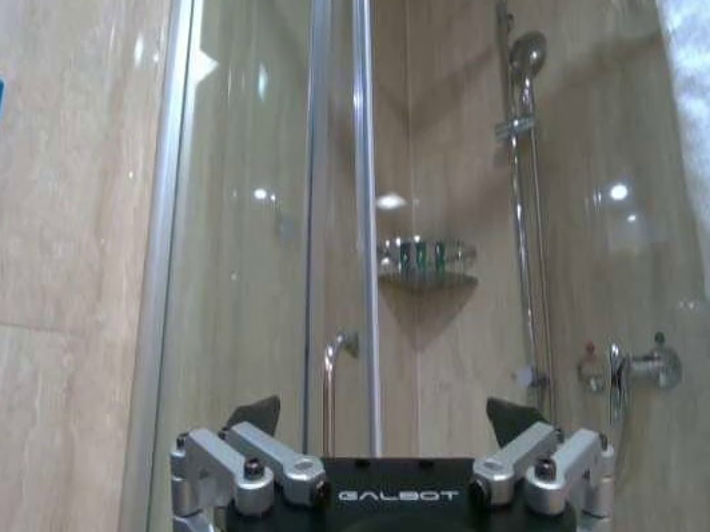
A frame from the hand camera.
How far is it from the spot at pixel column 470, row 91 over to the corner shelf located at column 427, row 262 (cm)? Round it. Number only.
39
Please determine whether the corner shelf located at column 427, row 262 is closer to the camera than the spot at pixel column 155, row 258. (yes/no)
No
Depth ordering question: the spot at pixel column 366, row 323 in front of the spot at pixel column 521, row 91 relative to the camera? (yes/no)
Yes
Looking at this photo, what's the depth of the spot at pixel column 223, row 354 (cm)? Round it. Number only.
73
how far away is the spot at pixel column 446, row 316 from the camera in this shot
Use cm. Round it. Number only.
121
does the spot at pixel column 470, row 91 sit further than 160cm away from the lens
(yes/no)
No
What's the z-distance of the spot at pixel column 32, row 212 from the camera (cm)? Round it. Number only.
62
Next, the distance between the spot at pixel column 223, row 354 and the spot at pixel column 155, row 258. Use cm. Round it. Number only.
16
